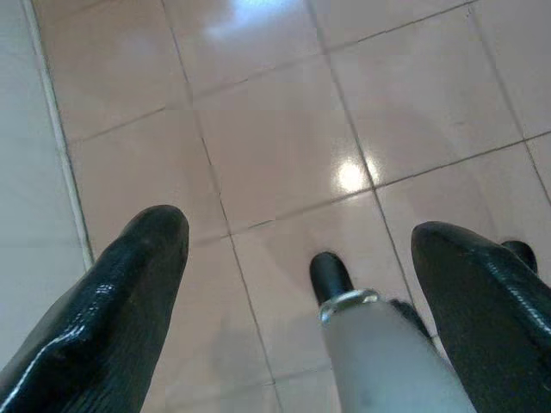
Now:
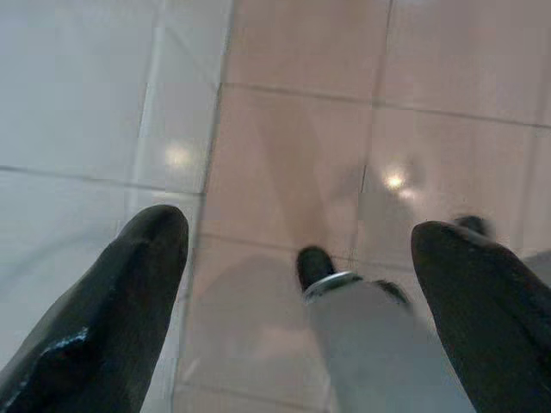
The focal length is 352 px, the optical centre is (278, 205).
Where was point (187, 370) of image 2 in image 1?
hidden
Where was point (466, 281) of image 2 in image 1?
on the gripper
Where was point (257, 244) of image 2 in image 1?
hidden
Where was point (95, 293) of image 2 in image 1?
on the gripper
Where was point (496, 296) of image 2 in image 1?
on the gripper
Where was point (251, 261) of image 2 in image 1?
hidden
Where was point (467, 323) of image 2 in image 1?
on the gripper
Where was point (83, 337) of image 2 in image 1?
on the gripper
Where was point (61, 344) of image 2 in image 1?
on the gripper
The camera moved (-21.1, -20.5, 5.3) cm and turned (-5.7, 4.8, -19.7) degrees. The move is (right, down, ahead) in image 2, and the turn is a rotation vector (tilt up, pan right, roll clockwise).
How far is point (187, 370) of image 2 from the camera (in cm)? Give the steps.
Match in image 1: hidden, so can't triangulate
Depth by eye ≈ 66.8 cm
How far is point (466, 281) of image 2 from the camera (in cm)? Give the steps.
Match in image 1: it moves with the camera, so can't triangulate
Depth by eye ≈ 7.6 cm
